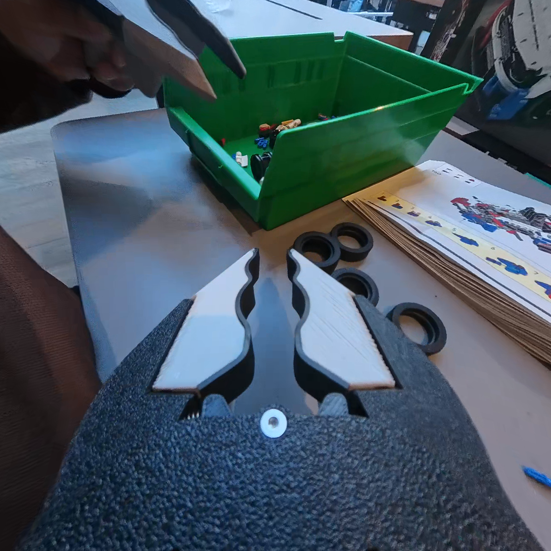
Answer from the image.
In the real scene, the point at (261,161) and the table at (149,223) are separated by 14 cm, point to point.
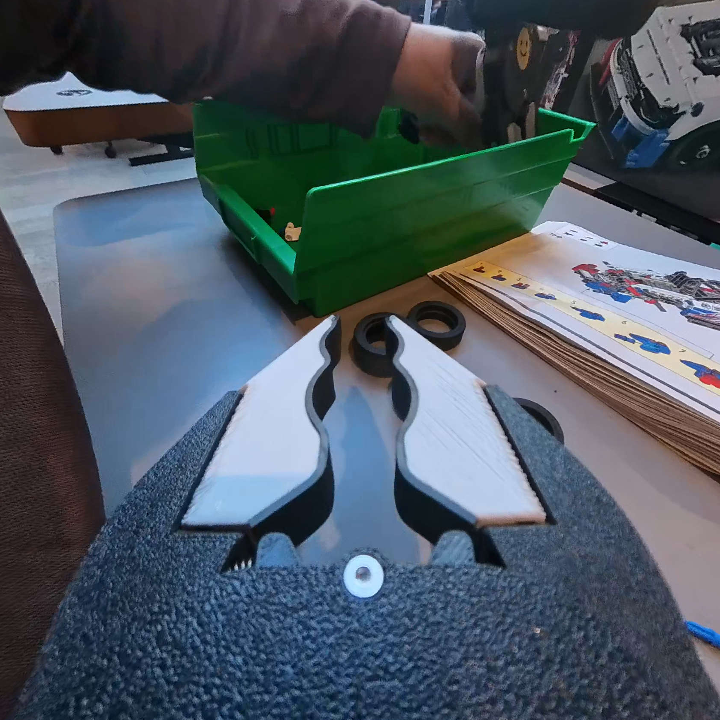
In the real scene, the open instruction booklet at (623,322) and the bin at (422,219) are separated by 15 cm, point to point.
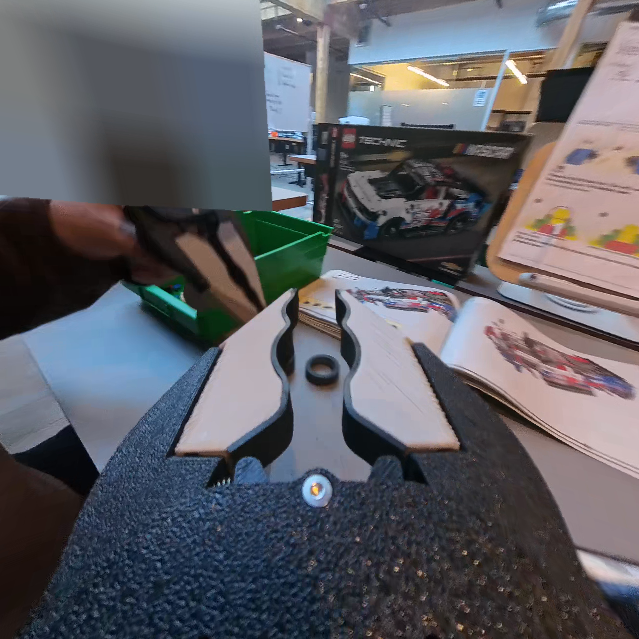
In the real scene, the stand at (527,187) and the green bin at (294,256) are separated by 41 cm, point to point.
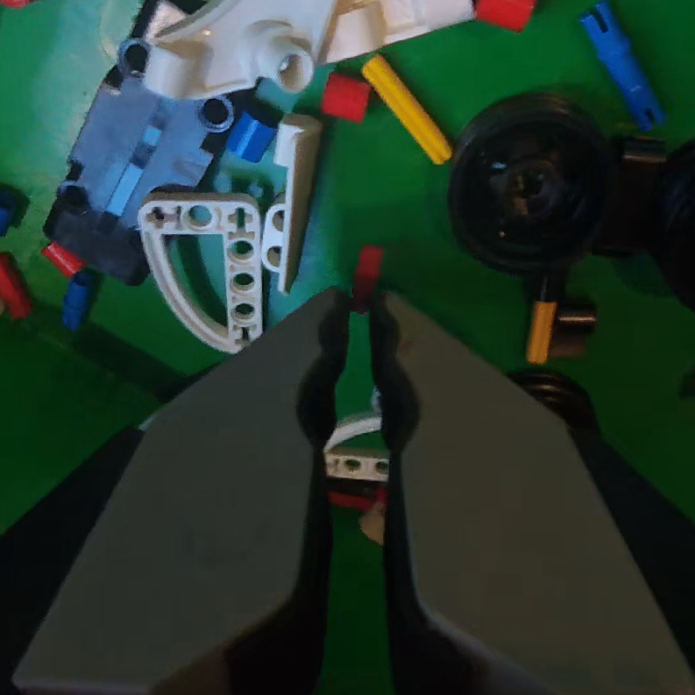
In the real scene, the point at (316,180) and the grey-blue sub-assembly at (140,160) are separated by 4 cm, point to point.
